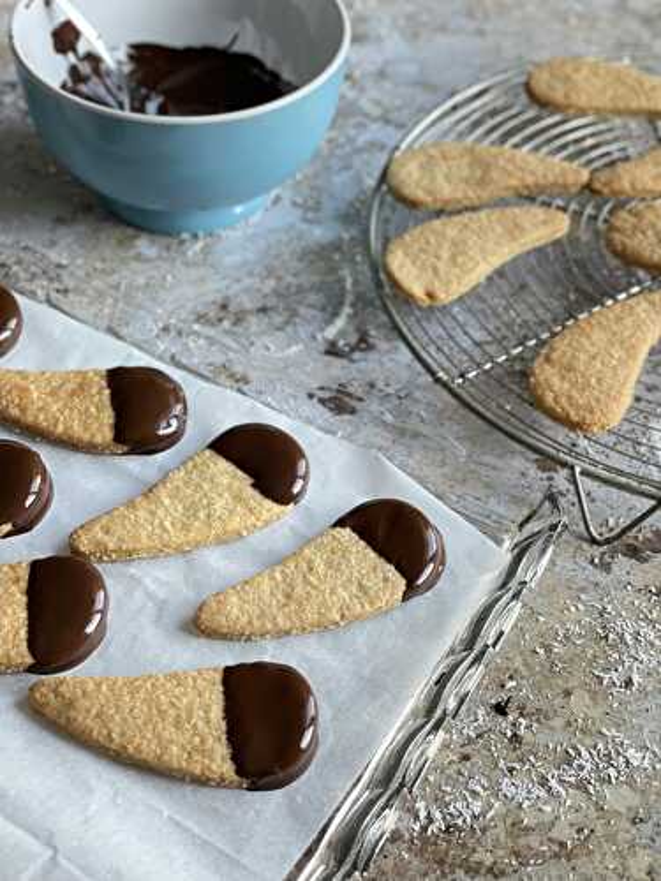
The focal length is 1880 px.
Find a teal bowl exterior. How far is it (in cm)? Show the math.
Location: (184, 155)
Opposite edges: (46, 145), (314, 152)
Size in pixels = √((314 − 46)² + (152 − 145)²) = 268 px
Physical size ≈ 10.3 cm
Depth = focal length × physical size / size in pixels = 1880 × 10.3 / 268 = 72.3 cm
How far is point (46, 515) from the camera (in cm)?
62.6
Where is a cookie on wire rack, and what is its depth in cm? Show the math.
Location: (478, 175)
Opposite edges: (388, 177), (589, 175)
Size in pixels = √((589 − 388)² + (177 − 175)²) = 201 px
Physical size ≈ 8.3 cm
Depth = focal length × physical size / size in pixels = 1880 × 8.3 / 201 = 77.6 cm
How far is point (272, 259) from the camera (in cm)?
76.7
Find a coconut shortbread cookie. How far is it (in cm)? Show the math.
Location: (196, 723)
Opposite edges: (30, 702), (316, 733)
Size in pixels = √((316 − 30)² + (733 − 702)²) = 288 px
Physical size ≈ 8.8 cm
Depth = focal length × physical size / size in pixels = 1880 × 8.8 / 288 = 57.4 cm
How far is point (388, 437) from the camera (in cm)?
69.7
